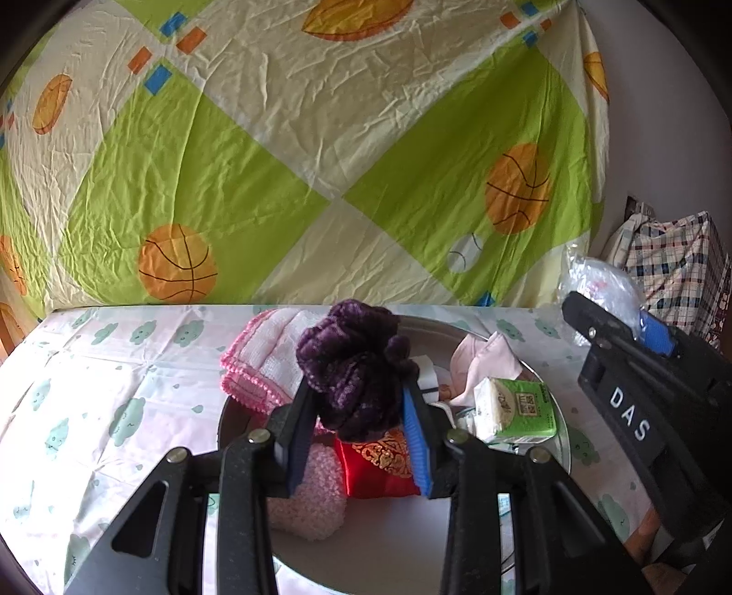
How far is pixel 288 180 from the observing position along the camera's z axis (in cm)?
32.7

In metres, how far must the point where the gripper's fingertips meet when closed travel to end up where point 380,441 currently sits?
0.076

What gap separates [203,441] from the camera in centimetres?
21.5

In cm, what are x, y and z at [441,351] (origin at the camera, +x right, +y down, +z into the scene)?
(9.4, 4.3, 30.2)

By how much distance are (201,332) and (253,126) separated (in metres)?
0.296

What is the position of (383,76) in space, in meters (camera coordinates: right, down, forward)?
(0.033, -0.303, 0.264)

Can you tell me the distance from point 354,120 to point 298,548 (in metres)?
0.436

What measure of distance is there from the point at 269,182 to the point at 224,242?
4.26 inches

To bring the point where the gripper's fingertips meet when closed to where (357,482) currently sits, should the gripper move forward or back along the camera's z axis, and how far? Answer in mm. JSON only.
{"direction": "forward", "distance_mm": 21}

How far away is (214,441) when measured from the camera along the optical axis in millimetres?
218

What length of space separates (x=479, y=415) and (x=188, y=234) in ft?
1.360

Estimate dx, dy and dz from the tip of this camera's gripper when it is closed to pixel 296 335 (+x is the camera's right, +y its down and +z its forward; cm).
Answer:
(-5.1, -1.6, 9.8)

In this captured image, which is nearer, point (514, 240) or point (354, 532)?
point (354, 532)

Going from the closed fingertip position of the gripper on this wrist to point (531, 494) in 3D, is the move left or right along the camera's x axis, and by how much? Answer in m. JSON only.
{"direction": "right", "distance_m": 0.044}

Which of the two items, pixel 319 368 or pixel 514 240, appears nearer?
pixel 319 368

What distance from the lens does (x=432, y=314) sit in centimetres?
43.8

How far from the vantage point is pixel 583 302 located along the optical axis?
111mm

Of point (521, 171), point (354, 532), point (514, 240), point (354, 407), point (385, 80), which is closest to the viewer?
point (354, 407)

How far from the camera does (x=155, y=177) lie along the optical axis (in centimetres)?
28.1

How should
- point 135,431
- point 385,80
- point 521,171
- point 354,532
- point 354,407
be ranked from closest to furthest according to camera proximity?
point 354,407
point 354,532
point 135,431
point 385,80
point 521,171

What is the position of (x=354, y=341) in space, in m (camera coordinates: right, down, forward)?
(-0.001, 0.012, 0.114)

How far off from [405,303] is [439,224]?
143mm

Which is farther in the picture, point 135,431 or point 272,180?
point 272,180

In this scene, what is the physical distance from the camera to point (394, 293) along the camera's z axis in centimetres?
45.8

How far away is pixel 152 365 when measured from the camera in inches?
11.49

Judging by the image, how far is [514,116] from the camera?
1.007ft

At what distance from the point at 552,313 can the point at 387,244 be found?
14.55 inches
